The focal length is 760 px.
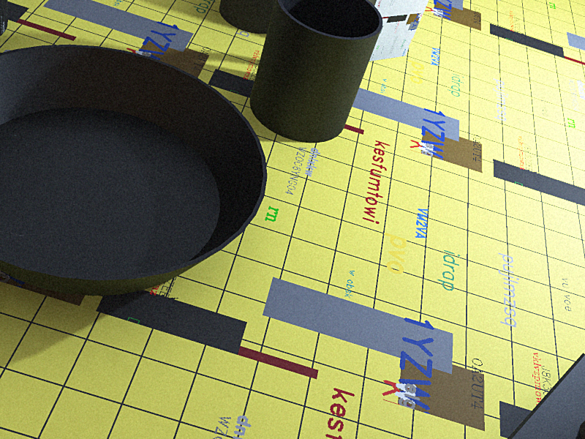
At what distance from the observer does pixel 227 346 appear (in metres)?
0.49

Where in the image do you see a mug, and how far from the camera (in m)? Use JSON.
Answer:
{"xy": [313, 66], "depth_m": 0.601}

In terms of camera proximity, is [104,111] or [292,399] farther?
[104,111]

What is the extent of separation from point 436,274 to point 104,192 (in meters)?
0.26

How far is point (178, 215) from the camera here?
55.1 cm

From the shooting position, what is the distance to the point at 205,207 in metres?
0.56

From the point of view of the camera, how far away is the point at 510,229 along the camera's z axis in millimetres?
642

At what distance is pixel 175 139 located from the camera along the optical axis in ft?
2.00

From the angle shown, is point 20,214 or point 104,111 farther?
point 104,111

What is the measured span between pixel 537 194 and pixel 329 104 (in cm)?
21.3

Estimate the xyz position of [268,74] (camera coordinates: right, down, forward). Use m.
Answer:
(-0.020, -0.121, 0.630)

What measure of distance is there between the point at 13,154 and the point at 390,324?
299 mm

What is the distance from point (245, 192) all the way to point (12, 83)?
198 mm

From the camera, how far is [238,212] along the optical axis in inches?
21.12

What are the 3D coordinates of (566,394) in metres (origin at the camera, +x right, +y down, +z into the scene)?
(0.185, 0.118, 0.510)

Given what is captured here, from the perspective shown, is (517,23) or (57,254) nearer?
(57,254)

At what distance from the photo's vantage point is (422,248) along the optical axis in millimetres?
598

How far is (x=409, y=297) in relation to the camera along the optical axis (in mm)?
557
